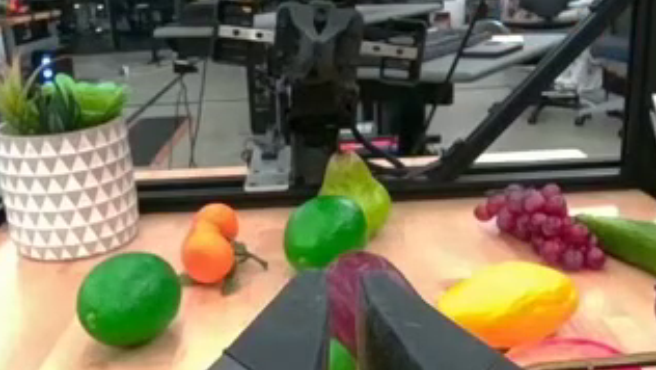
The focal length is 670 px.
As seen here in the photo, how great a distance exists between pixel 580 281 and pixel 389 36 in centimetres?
26.4

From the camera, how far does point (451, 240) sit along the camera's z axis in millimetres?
648

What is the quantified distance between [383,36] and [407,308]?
543mm

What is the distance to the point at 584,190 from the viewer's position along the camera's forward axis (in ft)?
2.52

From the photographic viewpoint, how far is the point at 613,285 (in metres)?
0.55

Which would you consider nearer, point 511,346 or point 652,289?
point 511,346

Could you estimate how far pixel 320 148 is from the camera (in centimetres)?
76.0

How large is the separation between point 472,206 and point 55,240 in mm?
431

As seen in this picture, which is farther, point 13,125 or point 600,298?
point 13,125

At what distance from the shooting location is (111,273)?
0.46 meters

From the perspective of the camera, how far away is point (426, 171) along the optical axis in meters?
0.77

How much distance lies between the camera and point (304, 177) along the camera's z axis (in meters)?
0.76

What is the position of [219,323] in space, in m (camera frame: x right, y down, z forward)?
(-0.084, 0.106, 0.510)

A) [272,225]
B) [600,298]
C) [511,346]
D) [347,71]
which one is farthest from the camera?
[272,225]

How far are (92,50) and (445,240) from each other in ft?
17.77

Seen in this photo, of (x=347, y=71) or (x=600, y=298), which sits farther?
(x=347, y=71)

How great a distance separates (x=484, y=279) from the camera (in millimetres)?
451

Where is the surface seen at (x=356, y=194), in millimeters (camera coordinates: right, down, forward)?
(25, 9, 637)

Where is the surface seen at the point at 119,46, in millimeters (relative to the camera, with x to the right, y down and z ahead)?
(-1752, -1156, 5522)

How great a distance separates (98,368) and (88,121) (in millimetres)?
263

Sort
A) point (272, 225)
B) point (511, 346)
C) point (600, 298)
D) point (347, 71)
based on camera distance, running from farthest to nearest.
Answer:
1. point (272, 225)
2. point (347, 71)
3. point (600, 298)
4. point (511, 346)

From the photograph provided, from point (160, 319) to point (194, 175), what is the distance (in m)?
0.42

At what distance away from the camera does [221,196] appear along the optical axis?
75.4 centimetres
